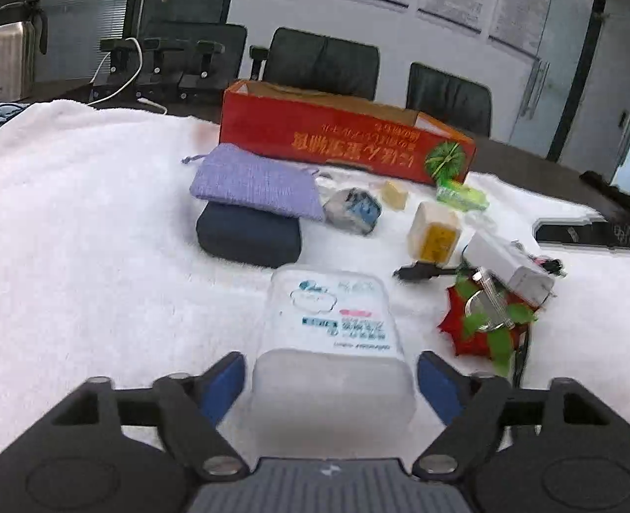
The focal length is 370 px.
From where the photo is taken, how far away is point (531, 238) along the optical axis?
0.394 m

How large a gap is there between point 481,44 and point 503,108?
628 millimetres

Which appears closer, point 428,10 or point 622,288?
point 622,288

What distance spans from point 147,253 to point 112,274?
0.102 ft

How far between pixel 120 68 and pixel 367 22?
2504 millimetres

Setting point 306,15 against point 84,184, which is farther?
point 306,15

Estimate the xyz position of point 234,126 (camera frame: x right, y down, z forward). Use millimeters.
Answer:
(-92, -147, 394)

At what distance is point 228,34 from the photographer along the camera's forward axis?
1334mm

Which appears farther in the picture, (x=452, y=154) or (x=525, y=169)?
(x=525, y=169)

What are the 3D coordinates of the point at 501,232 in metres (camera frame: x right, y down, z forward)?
(0.213, -0.029, 0.385)

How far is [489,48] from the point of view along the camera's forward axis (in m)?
2.533

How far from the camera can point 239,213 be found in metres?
0.242

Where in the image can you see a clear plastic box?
(333, 330)

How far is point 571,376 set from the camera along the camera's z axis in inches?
7.96

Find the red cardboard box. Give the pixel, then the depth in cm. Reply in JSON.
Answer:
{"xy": [344, 136], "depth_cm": 41.2}

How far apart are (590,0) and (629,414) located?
13.122 ft

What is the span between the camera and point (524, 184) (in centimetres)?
64.4

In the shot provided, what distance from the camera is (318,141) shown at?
0.414 m

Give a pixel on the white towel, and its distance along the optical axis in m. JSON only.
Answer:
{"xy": [63, 231], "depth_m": 0.229}

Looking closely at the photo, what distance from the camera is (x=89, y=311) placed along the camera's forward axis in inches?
6.93
